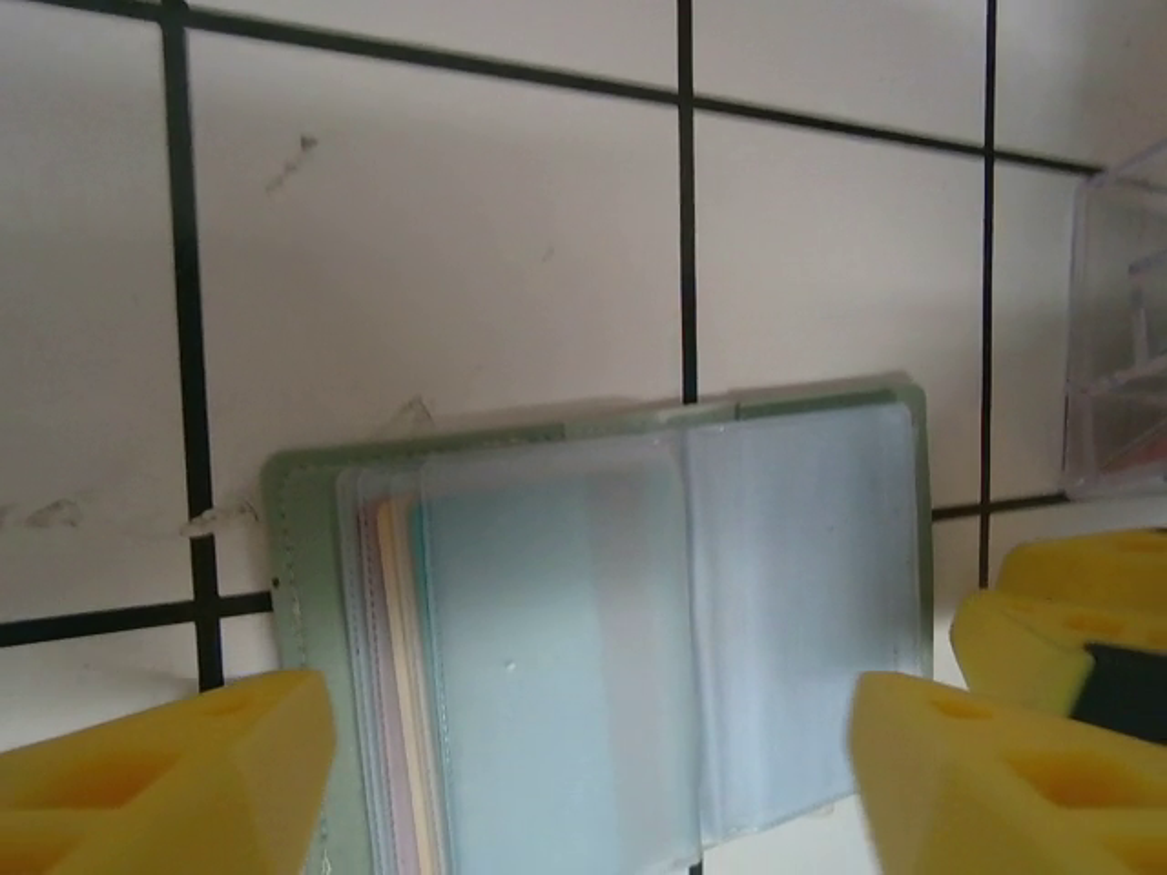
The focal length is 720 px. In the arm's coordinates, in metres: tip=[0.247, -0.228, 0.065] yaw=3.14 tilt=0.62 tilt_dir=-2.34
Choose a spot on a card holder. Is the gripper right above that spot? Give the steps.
Card holder: pixel (730, 602)
Going straight down, the gripper lands at: (470, 609)
Gap right in the image ≈ 0.062 m
Gap up in the image ≈ -0.005 m
Image right, in the arm's axes = (cos(yaw), sin(yaw)) = (cos(3.14), sin(3.14)) = (-1.000, 0.002)
Image up, in the arm's axes = (-sin(yaw), cos(yaw)) = (-0.002, -1.000)
Move = gap right × image right + gap up × image up = 0.062 × (-1.000, 0.002) + (-0.005) × (-0.002, -1.000) = (-0.062, 0.005) m
Target = tip + move = (0.247, -0.228) + (-0.062, 0.005) = (0.185, -0.223) m
Distance to move = √((-0.062)² + 0.005²) = 0.062 m
Lined up (within 0.02 m)? 0.062 ≥ 0.02, so no
